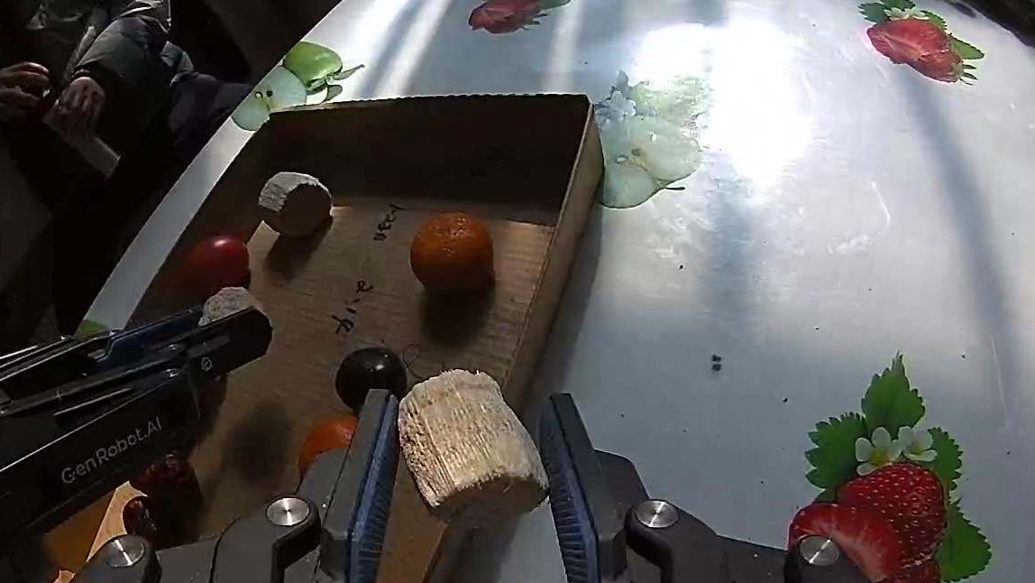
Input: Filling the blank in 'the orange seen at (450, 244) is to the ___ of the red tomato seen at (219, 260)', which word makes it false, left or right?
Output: left
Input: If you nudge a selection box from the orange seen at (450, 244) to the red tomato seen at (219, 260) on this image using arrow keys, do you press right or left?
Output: left
